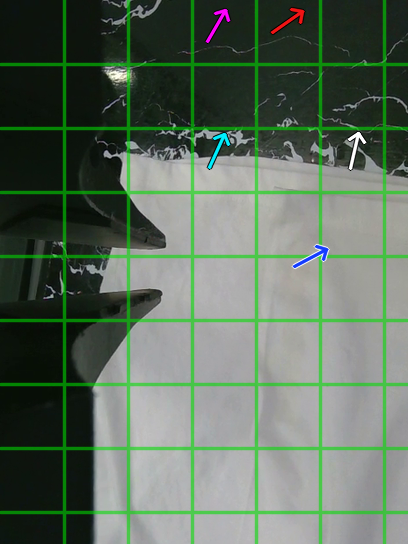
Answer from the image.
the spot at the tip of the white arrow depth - 20 cm
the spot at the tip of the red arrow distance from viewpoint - 22 cm
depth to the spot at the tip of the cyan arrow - 24 cm
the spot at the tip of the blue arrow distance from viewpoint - 20 cm
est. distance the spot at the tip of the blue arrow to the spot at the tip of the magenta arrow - 19 cm
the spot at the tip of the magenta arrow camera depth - 25 cm
